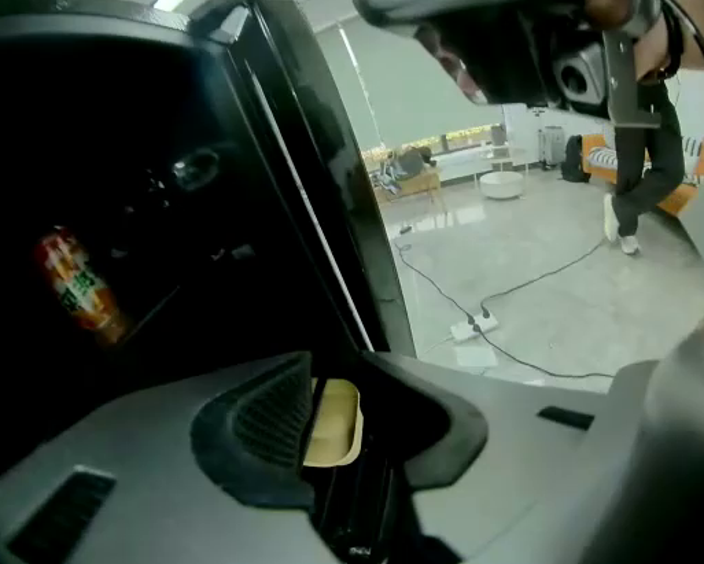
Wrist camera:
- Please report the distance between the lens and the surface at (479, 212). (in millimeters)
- About 2825 millimeters from the camera.
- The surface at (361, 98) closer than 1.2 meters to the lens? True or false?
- false
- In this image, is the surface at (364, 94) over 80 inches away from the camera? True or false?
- true
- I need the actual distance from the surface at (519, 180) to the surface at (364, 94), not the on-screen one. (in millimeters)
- Just about 2987 millimeters.
